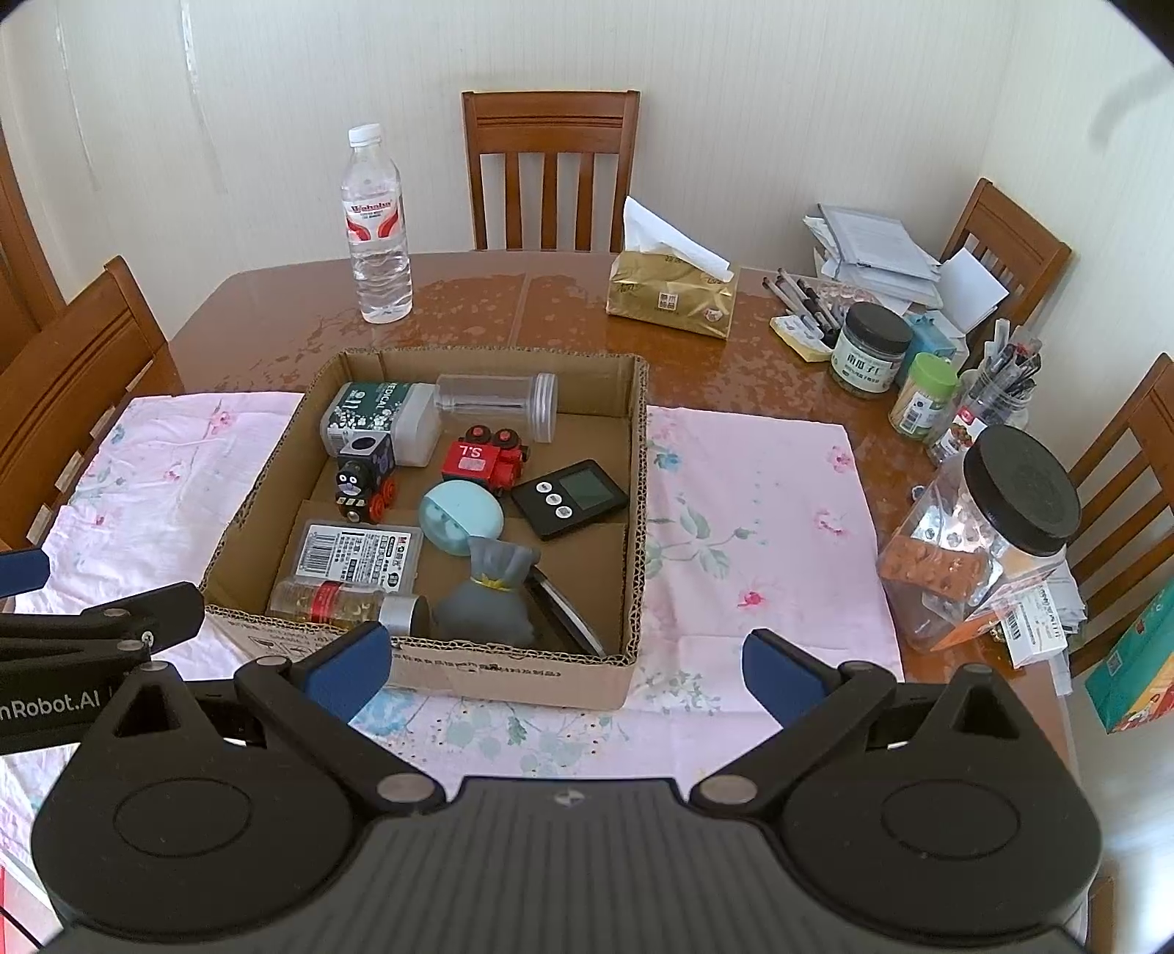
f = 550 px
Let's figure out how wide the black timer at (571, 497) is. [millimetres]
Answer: Approximately 69 mm.
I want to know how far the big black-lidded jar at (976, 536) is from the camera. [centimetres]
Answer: The big black-lidded jar at (976, 536) sits about 27.2 cm away.
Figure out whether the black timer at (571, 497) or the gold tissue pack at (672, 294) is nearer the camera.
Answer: The black timer is closest.
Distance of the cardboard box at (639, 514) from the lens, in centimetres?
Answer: Approximately 30.1 cm.
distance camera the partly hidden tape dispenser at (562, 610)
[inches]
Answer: Maybe 11.5 in.
